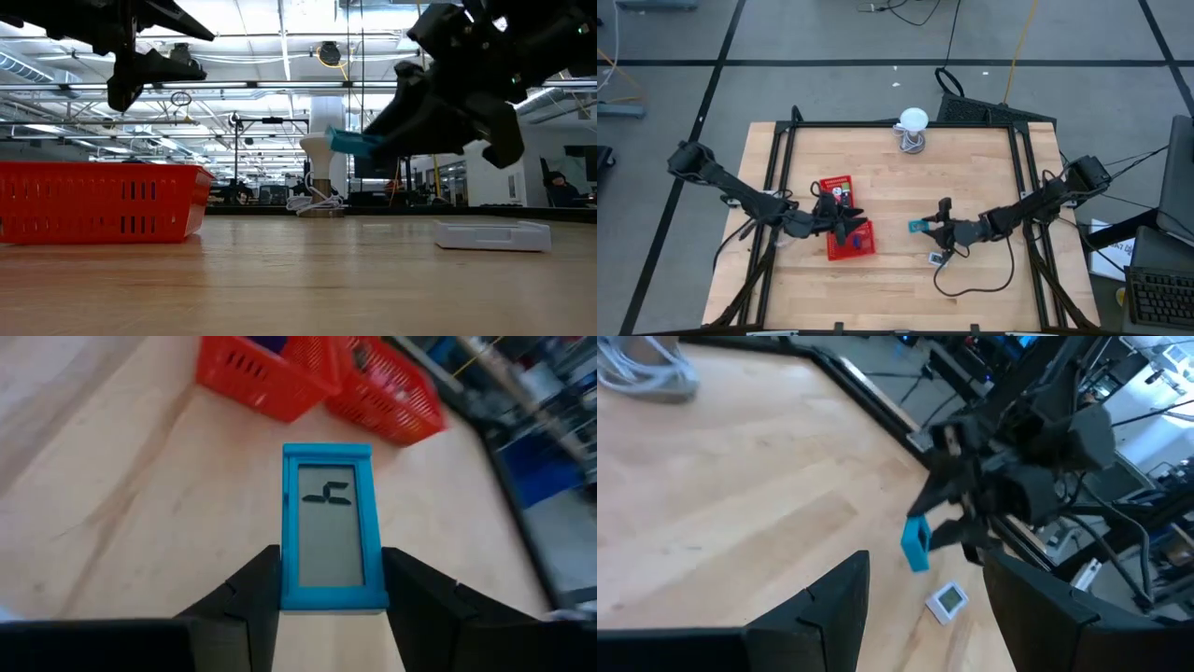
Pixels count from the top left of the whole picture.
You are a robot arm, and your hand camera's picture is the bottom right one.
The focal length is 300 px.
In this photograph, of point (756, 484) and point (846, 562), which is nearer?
point (846, 562)

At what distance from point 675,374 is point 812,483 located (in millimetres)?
190

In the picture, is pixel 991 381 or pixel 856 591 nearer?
pixel 856 591

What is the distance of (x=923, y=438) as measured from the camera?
691 millimetres

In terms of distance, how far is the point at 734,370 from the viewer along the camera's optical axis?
461 millimetres

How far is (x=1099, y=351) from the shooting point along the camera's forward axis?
1.319 ft

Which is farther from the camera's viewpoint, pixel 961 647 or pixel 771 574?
pixel 961 647

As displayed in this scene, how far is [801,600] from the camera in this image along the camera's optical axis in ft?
0.226

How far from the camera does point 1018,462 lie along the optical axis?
0.340m

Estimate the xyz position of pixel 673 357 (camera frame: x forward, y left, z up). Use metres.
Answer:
(0.326, 0.244, 0.164)

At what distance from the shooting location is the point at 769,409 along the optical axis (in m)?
0.449

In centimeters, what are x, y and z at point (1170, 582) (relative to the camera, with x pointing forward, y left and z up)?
(363.7, -331.3, -91.1)

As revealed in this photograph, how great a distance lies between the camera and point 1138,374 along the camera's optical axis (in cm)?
413.4

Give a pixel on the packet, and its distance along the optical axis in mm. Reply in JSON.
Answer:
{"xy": [915, 543], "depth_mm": 264}

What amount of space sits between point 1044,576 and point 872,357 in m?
4.547

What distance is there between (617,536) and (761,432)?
0.218 metres

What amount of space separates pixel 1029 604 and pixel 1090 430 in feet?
0.971

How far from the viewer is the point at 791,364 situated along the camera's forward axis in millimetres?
596
